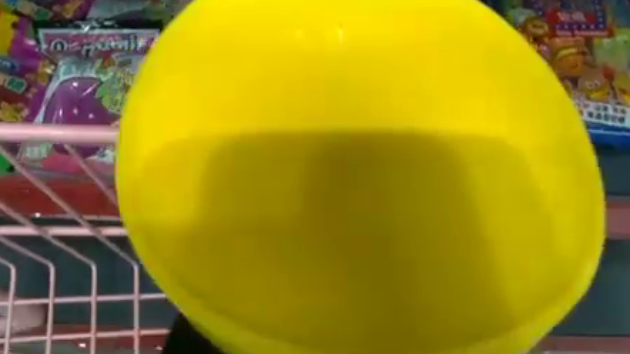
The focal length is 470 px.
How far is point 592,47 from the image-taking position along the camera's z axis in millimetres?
473

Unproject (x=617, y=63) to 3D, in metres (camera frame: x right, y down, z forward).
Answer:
(0.289, -0.108, 0.469)

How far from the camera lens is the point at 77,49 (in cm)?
40.9

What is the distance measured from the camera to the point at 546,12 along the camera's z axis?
0.49 meters

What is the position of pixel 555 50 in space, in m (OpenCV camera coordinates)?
(0.230, -0.120, 0.466)

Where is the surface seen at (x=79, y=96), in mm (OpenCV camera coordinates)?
(-206, -70, 391)

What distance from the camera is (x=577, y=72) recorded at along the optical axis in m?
0.46

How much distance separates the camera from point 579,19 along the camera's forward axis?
489 millimetres

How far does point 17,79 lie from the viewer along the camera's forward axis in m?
0.41

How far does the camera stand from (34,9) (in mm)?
448

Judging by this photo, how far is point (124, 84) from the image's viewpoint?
15.81 inches

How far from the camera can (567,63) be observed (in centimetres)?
46.1
